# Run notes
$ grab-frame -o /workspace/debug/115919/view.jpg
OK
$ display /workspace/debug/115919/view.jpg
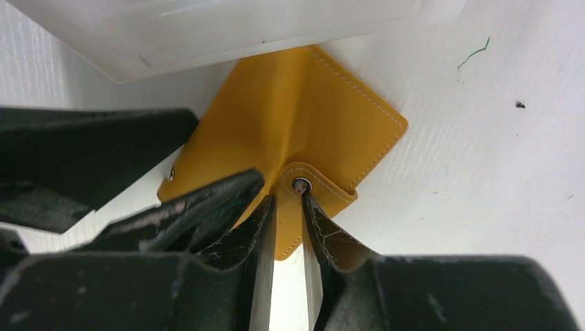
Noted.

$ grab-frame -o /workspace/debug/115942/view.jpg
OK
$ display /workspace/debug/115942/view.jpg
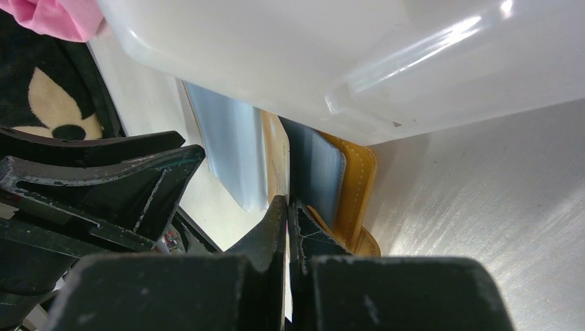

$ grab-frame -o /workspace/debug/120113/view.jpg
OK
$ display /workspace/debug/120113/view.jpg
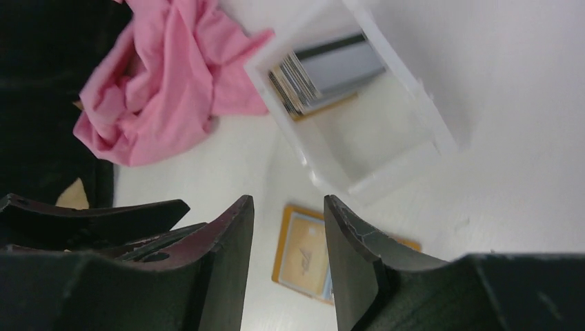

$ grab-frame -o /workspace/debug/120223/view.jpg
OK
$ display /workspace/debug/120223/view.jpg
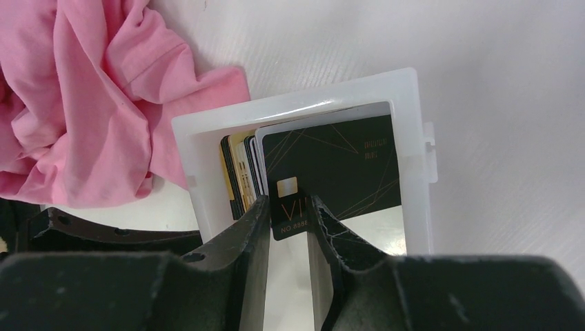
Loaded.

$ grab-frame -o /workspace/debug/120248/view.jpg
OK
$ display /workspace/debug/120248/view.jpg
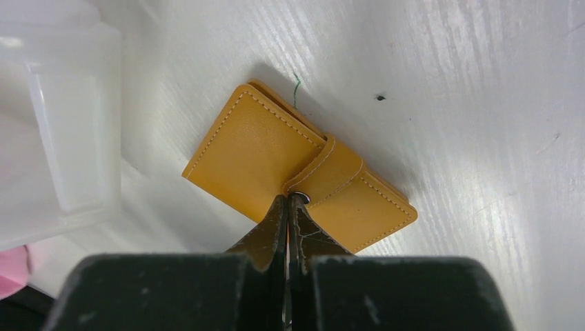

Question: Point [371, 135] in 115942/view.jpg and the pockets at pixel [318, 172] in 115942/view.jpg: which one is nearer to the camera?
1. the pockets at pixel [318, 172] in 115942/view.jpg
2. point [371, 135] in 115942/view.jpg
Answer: 2

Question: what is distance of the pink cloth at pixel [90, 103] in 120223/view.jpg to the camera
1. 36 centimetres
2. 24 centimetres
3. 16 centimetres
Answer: 2

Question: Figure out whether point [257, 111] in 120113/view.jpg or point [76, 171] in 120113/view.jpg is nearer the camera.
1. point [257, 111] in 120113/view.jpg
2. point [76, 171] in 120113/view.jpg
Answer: 1

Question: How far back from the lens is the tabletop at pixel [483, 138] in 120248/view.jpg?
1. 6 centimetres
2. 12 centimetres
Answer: 2

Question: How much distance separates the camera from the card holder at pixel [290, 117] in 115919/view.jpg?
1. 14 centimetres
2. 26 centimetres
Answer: 1

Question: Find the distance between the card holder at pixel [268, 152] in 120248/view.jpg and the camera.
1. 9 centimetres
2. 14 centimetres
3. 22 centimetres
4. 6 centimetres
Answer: 2

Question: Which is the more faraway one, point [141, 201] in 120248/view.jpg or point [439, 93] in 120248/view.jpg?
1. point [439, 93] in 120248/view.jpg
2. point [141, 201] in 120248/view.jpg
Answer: 2

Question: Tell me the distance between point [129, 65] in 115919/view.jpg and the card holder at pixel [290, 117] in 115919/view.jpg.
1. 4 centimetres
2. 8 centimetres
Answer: 2

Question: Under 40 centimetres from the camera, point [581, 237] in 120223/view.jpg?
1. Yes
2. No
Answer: 1

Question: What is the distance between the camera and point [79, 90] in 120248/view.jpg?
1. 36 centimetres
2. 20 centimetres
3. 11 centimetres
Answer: 3

